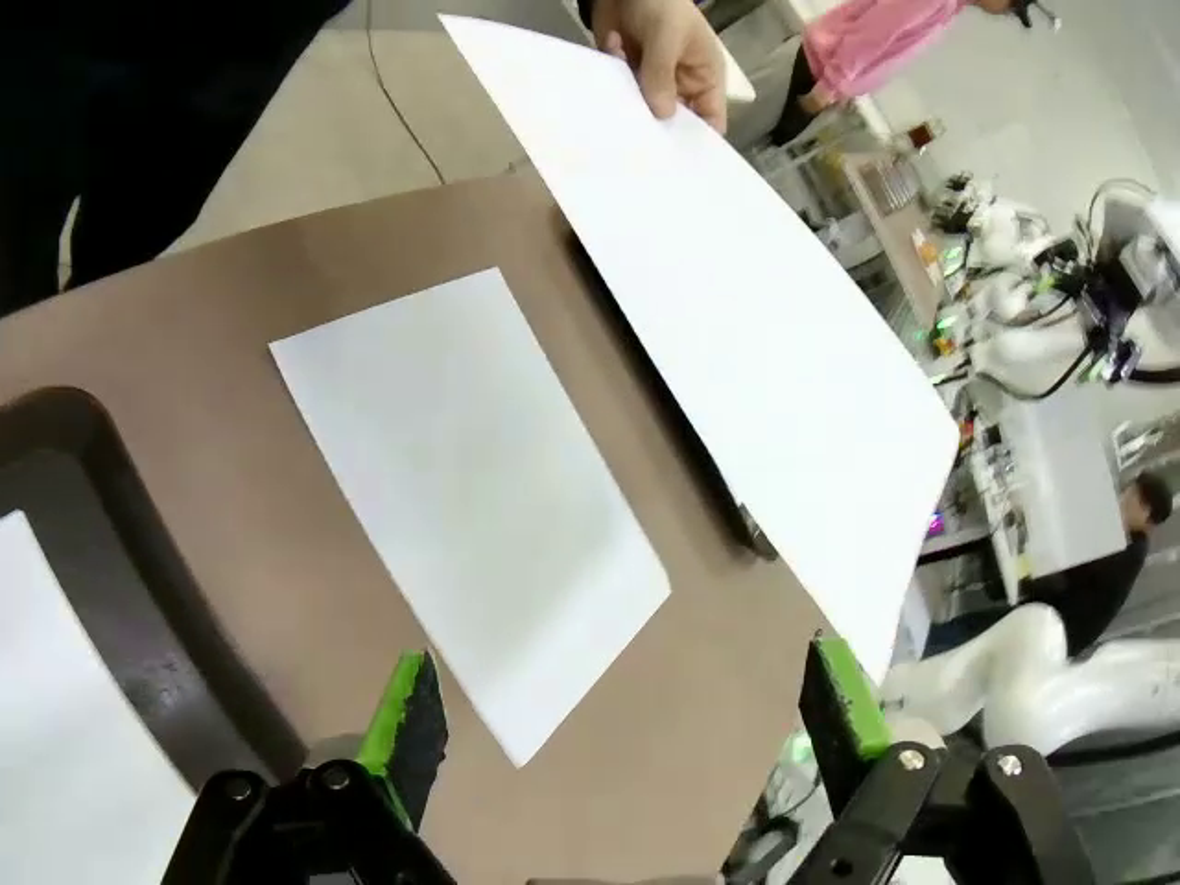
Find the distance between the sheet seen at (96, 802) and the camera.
21 centimeters from the camera.
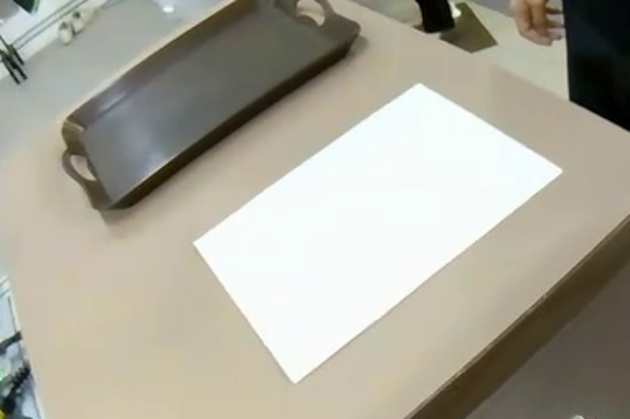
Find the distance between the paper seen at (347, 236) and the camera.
54 centimeters from the camera.
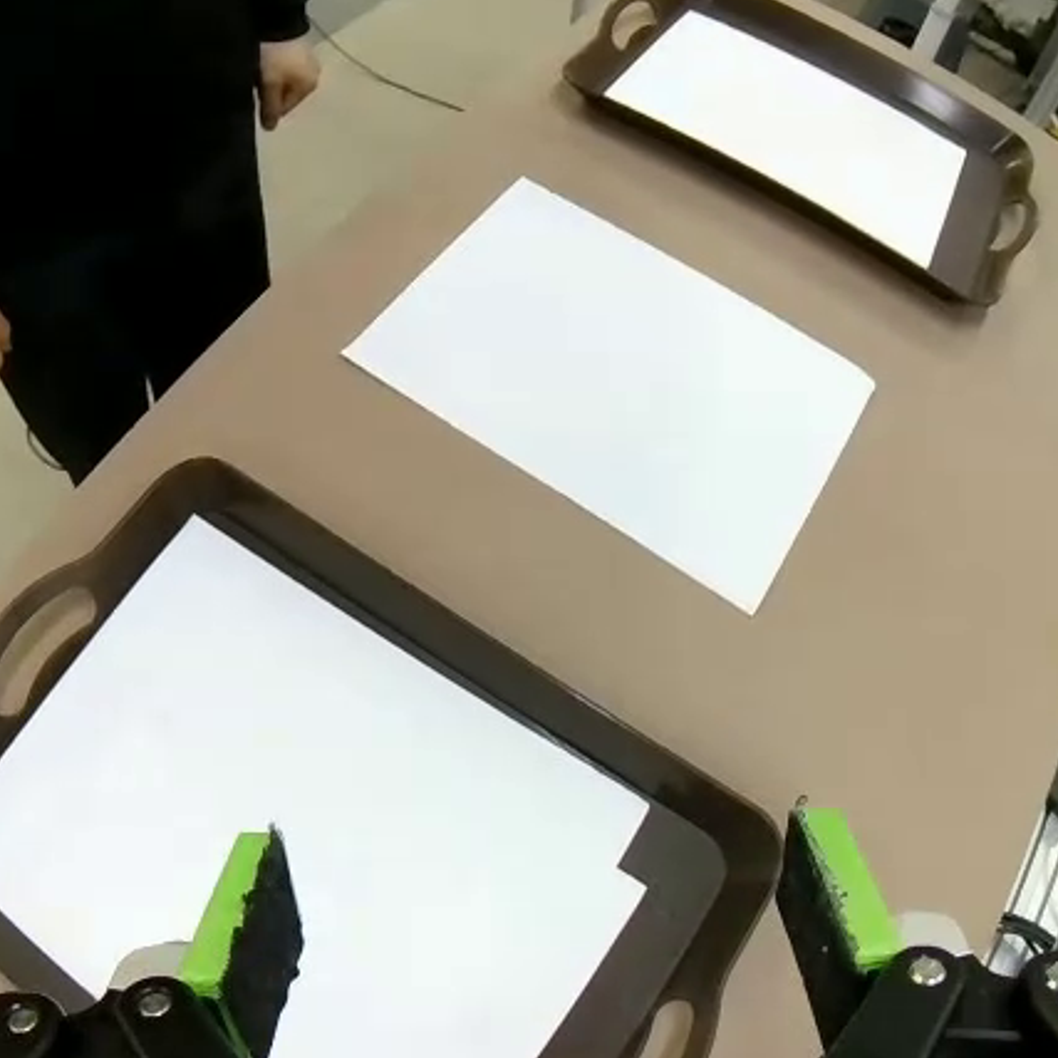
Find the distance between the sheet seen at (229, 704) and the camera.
45 centimeters from the camera.
